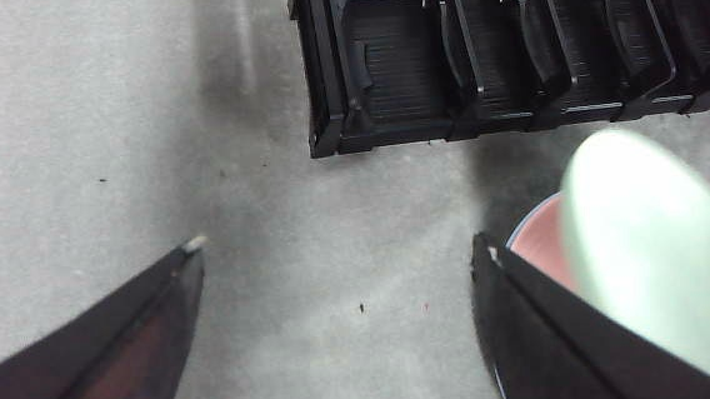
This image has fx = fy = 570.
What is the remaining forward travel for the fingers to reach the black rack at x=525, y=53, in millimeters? I'd say 297 millimeters.
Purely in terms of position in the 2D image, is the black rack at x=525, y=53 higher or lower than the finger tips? The black rack at x=525, y=53 is higher in the 2D image.
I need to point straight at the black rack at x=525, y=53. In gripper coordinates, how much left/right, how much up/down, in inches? Move the gripper 5.3 inches to the right and 1.2 inches down.
